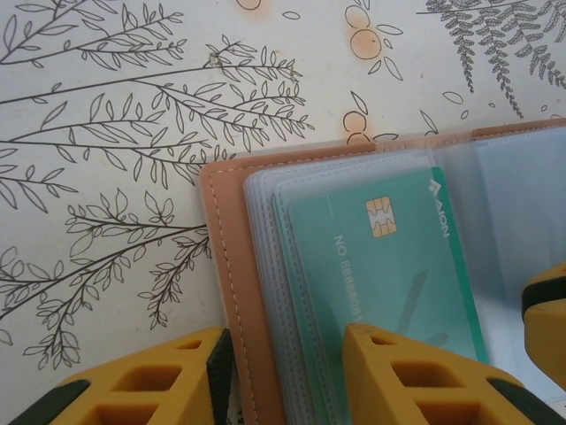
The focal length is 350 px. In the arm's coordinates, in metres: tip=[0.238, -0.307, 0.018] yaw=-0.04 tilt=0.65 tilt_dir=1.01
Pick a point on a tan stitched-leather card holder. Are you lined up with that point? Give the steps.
Tan stitched-leather card holder: at (222, 266)
Where the gripper would land if lowered straight down: (285, 341)
Gap right in the picture: about -0.016 m
Gap up in the picture: about 0.020 m
Picture right, in the arm's axes = (cos(yaw), sin(yaw)) = (cos(-0.04), sin(-0.04)) = (0.999, -0.040)
Picture up, in the arm's axes = (-sin(yaw), cos(yaw)) = (0.040, 0.999)
Move = gap right * picture right + gap up * picture up = -0.016 * (0.999, -0.040) + 0.020 * (0.040, 0.999) = (-0.015, 0.021) m
New position = tip + move = (0.238, -0.307) + (-0.015, 0.021) = (0.223, -0.286) m
Distance to move = sqrt((-0.015)^2 + 0.021^2) = 0.026 m
Lined up (within 0.02 m)? 0.026 >= 0.02, so no
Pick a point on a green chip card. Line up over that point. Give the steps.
Green chip card: at (389, 257)
Where the gripper would land if lowered straight down: (285, 341)
Gap right in the picture: about 0.032 m
Gap up in the picture: about 0.022 m
Picture right, in the arm's axes = (cos(yaw), sin(yaw)) = (cos(-0.04), sin(-0.04)) = (0.999, -0.040)
Picture up, in the arm's axes = (-sin(yaw), cos(yaw)) = (0.040, 0.999)
Move = gap right * picture right + gap up * picture up = 0.032 * (0.999, -0.040) + 0.022 * (0.040, 0.999) = (0.033, 0.021) m
New position = tip + move = (0.238, -0.307) + (0.033, 0.021) = (0.271, -0.286) m
Distance to move = sqrt(0.033^2 + 0.021^2) = 0.039 m
Lined up to begin with (within 0.02 m)? 0.039 >= 0.02, so no
